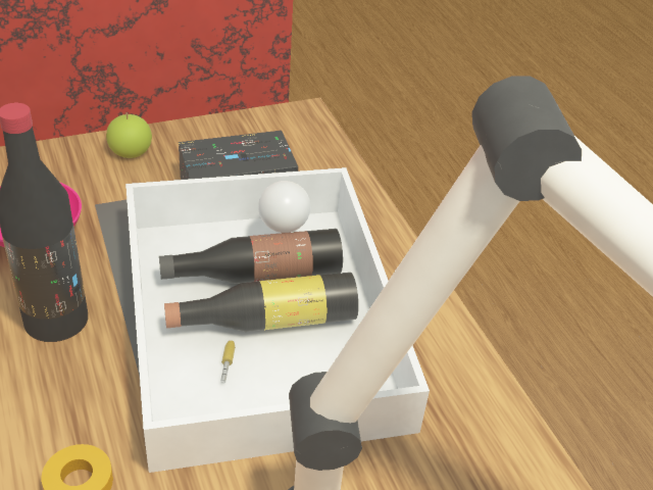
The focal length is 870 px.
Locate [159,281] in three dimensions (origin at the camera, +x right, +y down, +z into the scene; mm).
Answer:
(-215, 47, 1135)

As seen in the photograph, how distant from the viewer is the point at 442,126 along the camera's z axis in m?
2.601

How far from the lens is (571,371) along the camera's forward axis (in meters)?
1.912

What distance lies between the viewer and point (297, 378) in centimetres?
102.9

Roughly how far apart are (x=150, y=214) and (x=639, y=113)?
2000 mm

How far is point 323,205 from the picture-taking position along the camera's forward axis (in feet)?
4.103

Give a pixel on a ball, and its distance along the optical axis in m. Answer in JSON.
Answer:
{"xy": [284, 206], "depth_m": 1.107}

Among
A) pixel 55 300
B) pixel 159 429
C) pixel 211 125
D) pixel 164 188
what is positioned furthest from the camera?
pixel 211 125

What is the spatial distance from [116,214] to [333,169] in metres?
0.309

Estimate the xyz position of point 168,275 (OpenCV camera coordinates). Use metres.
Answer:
(-0.198, 0.038, 1.101)

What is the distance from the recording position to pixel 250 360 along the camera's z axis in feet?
3.427

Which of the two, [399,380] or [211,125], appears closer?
[399,380]

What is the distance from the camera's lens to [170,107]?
5.280 feet

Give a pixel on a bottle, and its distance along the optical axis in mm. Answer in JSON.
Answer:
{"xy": [272, 304], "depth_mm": 1045}

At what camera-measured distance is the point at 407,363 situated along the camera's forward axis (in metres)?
0.978

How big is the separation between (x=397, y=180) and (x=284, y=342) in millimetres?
1373

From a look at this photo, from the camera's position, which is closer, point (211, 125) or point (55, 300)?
point (55, 300)

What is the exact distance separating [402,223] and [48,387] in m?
0.534

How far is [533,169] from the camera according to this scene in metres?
0.560
